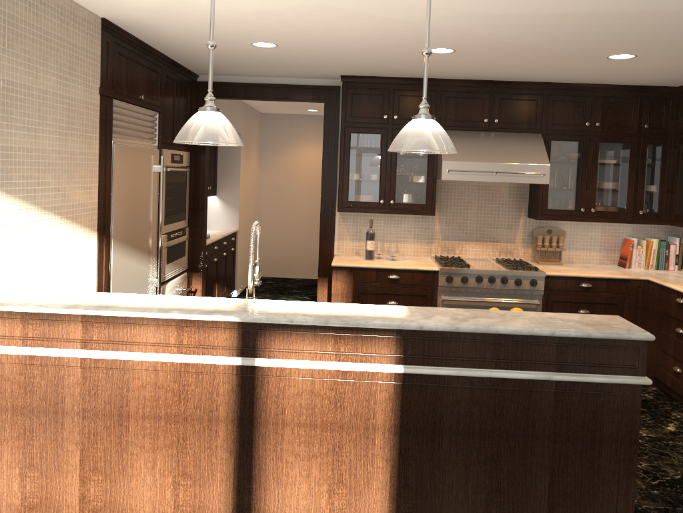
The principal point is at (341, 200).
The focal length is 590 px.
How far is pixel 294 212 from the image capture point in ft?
30.6

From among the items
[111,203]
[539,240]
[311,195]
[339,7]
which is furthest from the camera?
[311,195]

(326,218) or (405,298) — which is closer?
(405,298)

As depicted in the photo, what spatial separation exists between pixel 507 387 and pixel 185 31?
2928 millimetres

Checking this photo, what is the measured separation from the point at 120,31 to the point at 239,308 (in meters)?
2.29

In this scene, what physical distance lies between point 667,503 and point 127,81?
4.14m

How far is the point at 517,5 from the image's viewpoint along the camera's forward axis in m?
3.02

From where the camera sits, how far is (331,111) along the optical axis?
5.71 meters

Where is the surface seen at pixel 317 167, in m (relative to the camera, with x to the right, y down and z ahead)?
(-0.38, -0.52, 9.28)

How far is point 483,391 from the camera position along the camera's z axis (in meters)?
2.47

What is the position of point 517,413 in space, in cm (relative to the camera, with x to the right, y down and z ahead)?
(74, 89, 247)

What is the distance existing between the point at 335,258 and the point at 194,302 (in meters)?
2.85

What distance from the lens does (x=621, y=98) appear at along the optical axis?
5334 mm

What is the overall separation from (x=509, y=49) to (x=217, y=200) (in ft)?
15.7

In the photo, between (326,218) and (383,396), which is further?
(326,218)

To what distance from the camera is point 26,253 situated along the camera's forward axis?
9.47 feet

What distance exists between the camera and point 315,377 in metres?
2.47

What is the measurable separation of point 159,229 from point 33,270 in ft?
5.79

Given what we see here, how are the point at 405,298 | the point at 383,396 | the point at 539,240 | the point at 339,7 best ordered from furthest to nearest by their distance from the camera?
the point at 539,240
the point at 405,298
the point at 339,7
the point at 383,396

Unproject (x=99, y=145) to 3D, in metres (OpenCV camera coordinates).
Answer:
(-1.50, -0.34, 3.64)

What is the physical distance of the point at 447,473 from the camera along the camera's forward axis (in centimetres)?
249

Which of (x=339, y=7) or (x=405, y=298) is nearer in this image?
(x=339, y=7)

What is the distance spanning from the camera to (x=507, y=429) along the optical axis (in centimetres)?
247
